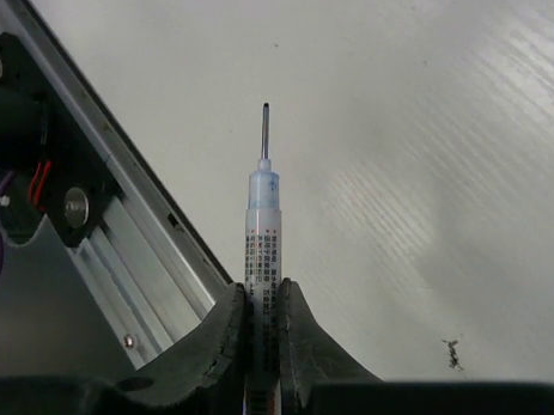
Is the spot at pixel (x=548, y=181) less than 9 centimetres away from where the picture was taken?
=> no
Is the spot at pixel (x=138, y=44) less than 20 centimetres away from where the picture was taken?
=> no
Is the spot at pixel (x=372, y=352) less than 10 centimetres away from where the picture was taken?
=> no
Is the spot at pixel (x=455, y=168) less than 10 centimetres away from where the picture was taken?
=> no
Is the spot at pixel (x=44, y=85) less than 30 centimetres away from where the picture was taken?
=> no
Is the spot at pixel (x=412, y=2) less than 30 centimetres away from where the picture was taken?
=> yes
